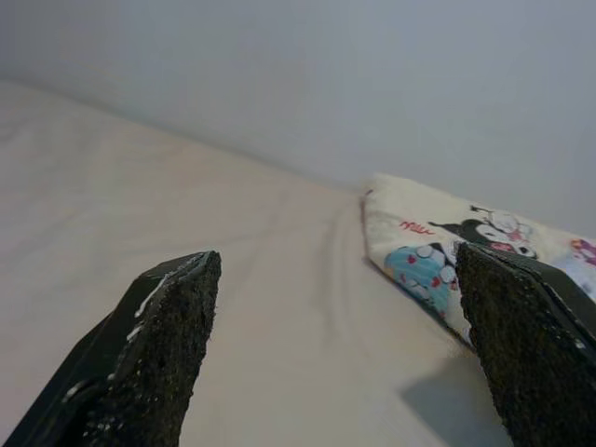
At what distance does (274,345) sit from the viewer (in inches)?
16.01

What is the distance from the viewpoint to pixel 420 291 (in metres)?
0.527

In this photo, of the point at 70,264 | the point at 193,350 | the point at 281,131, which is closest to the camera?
the point at 193,350

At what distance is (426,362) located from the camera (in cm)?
43.2

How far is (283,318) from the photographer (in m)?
0.450

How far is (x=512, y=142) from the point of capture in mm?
894

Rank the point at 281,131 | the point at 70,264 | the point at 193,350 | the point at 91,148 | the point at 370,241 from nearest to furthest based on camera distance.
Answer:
1. the point at 193,350
2. the point at 70,264
3. the point at 370,241
4. the point at 91,148
5. the point at 281,131

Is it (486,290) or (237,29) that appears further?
(237,29)

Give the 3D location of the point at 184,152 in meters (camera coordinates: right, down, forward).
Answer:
(-0.260, -0.163, 0.860)

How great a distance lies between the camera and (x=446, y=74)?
2.819 ft

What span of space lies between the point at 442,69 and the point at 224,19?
19.70 inches

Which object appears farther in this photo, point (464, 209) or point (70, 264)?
point (464, 209)

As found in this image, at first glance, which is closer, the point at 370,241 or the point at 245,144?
the point at 370,241

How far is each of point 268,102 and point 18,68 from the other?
24.35 inches

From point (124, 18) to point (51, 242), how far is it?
2.097ft

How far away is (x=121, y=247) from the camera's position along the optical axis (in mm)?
495

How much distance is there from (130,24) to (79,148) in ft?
1.055

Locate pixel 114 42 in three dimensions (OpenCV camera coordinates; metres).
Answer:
(-0.434, -0.425, 0.886)

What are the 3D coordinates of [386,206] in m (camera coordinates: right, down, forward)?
(0.167, -0.036, 0.744)

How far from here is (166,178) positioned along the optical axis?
2.487 feet

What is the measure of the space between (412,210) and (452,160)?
24.9cm

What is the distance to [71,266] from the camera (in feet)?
1.441

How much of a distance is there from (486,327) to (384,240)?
53.4cm
